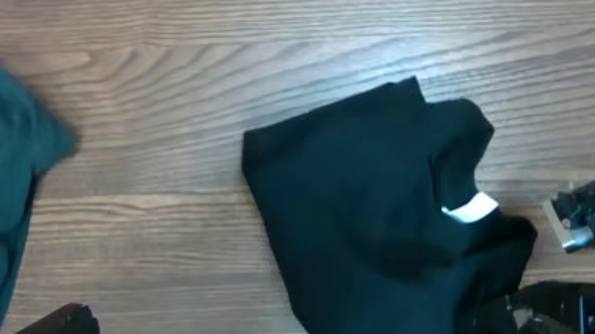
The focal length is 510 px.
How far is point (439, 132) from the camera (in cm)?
42.2
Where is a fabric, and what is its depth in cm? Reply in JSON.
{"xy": [359, 170], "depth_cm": 41.9}
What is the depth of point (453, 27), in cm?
43.9
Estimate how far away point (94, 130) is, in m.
0.428
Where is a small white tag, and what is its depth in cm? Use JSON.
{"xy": [484, 204], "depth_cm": 41.6}
